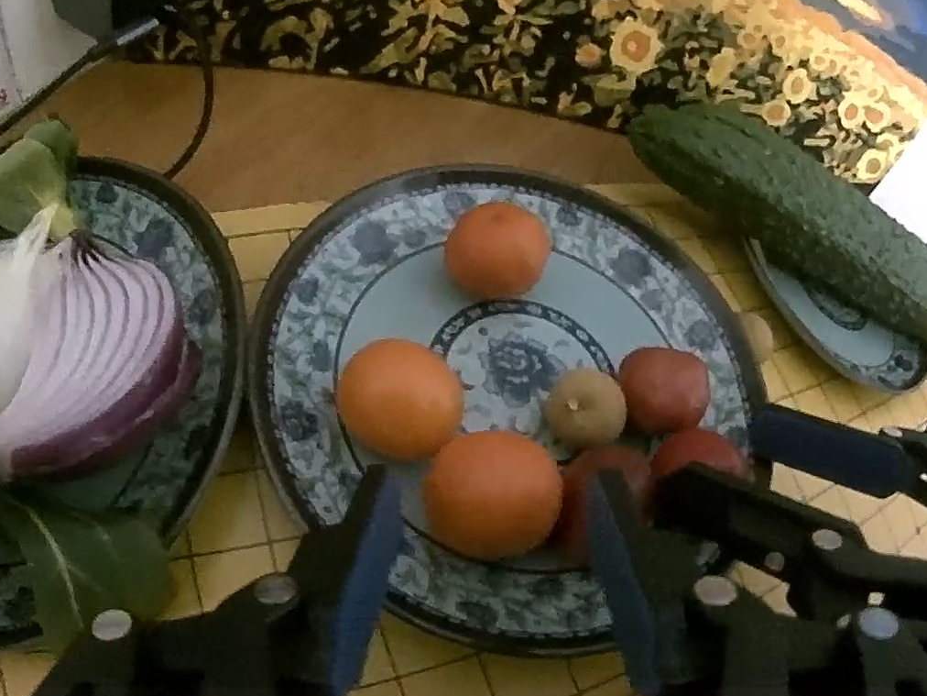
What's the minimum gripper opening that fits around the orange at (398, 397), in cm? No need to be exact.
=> 3 centimetres.
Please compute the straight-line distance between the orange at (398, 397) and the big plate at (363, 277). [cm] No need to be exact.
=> 6 centimetres.
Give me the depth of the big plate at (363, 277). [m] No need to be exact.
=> 0.19 metres.
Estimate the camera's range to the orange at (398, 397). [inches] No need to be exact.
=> 6 inches.
